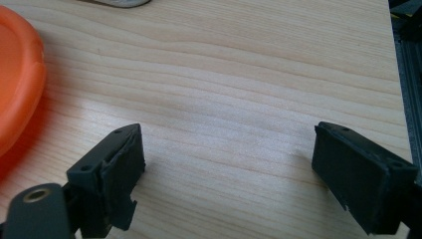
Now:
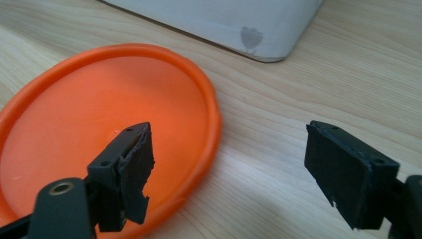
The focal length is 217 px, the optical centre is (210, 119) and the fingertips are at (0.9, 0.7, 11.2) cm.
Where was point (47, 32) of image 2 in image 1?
out of view
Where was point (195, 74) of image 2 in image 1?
[13, 24]
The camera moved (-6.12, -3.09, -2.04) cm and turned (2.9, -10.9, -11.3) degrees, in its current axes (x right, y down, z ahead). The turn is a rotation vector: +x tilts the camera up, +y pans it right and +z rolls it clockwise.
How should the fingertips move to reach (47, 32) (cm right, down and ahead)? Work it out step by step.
In image 1: out of view, so can't triangulate
Estimated depth: about 23.3 cm
Right of the camera: about -17.7 cm
Down from the camera: about -9.4 cm
From the fingertips = (right, down, depth) - fingertips = (-17.7, -9.4, 23.3) - (0.9, 0.7, 11.2) = (-18.6, -10.1, 12.1) cm
Between the fingers? no
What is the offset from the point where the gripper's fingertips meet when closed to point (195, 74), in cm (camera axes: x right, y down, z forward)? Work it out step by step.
In image 1: (13, 24)
Lens distortion: small
Corrected for the turn = (13, 24) rotated by (-2.9, 10.9, 11.3) degrees = (98, 20)
Parallax in x = 98 - 195 = -97 px
Pixels from centre = 98 - 210 = -112 px
Depth = (focal length * move right - pixels from centre * move ahead) / parallax = (217 * (-6.12) - (-112) * (-2.04)) / (-97) = (-1328.04 - 228.48) / (-97) = -1556.52 / (-97) = 16.0 cm
Right of the camera = (x - centre x) * depth / focal length = (195 - 210) * 16.0 / 217 = -1.1 cm
Down from the camera = (y - centre y) * depth / focal length = (74 - 119) * 16.0 / 217 = -3.3 cm
From the fingertips = (right, down, depth) - fingertips = (-1.1, -3.3, 16.0) - (0.9, 0.7, 11.2) = (-2.0, -4.0, 4.8) cm
Between the fingers? no
